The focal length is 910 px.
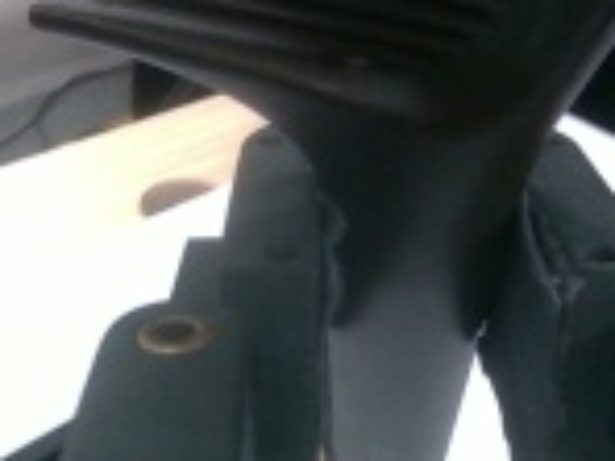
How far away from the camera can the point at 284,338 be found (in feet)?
0.255

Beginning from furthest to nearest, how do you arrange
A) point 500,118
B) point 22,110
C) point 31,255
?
point 22,110
point 31,255
point 500,118

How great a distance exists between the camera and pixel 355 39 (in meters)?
0.074

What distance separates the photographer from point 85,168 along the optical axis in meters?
0.491

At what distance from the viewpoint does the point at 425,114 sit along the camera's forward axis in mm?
76

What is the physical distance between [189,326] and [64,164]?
0.438 meters

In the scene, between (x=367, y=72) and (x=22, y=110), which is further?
(x=22, y=110)

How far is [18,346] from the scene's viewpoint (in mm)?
351

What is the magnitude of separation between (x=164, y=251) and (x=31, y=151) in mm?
1417

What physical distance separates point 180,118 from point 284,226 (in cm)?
47.9

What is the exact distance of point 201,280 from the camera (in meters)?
0.082

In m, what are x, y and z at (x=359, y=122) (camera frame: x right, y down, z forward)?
(0.005, -0.010, 0.078)

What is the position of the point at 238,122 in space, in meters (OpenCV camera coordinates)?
(-0.042, -0.067, 0.554)

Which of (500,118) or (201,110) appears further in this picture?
(201,110)

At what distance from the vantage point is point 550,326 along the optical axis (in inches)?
3.13

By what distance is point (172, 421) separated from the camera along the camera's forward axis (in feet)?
0.206

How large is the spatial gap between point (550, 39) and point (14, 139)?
1.804 metres

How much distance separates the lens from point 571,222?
8.4 centimetres

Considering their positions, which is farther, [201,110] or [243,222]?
[201,110]

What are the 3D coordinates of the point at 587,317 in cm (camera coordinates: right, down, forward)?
(2.4, 0.7, 7.7)

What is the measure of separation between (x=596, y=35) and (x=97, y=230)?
0.399 metres

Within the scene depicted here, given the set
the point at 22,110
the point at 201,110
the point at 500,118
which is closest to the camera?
the point at 500,118
